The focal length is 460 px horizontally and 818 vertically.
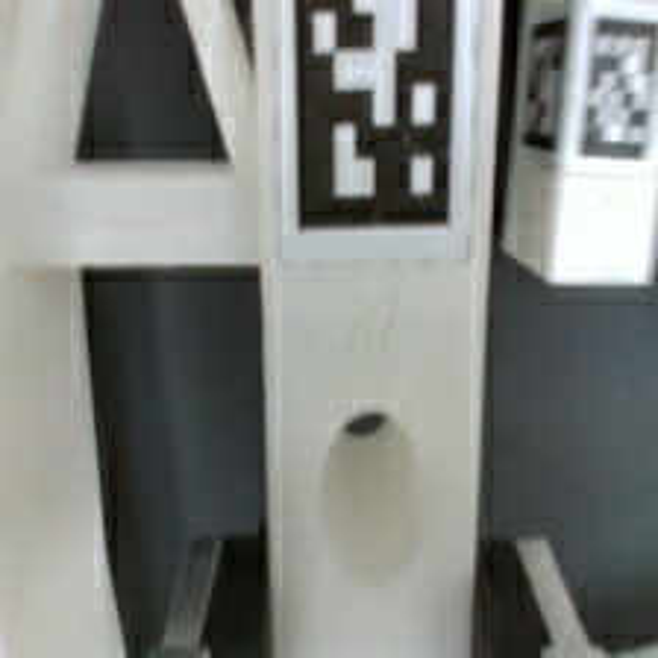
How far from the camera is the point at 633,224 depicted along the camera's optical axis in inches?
4.93

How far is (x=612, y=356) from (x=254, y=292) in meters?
0.124

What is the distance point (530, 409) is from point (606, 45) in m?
0.073

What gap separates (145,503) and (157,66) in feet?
0.287

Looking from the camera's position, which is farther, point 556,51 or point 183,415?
point 183,415

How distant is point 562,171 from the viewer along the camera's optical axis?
4.87 inches

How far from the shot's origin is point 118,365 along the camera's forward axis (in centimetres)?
16.3

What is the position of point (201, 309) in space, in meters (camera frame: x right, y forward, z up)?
(-0.045, 0.159, 0.003)

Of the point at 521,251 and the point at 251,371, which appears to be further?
the point at 251,371

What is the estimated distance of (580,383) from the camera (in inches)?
6.43

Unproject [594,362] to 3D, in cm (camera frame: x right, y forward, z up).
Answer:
(9.1, 16.2, -0.8)

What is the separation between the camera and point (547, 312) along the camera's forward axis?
0.159m

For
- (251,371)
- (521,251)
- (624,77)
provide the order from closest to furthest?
(624,77) < (521,251) < (251,371)

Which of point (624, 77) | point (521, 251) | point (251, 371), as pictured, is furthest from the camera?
point (251, 371)

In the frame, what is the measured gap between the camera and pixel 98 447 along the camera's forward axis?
168 millimetres

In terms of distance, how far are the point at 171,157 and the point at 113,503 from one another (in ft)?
0.249

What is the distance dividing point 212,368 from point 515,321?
0.345 feet

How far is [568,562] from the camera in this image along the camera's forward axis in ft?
0.573

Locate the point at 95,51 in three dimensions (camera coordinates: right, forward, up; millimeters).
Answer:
(-75, 146, 48)

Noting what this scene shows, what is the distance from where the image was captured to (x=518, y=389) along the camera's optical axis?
164 mm

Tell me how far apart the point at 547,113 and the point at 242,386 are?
108 millimetres

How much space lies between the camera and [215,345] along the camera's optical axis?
0.161 meters

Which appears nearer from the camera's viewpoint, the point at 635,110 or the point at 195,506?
the point at 635,110
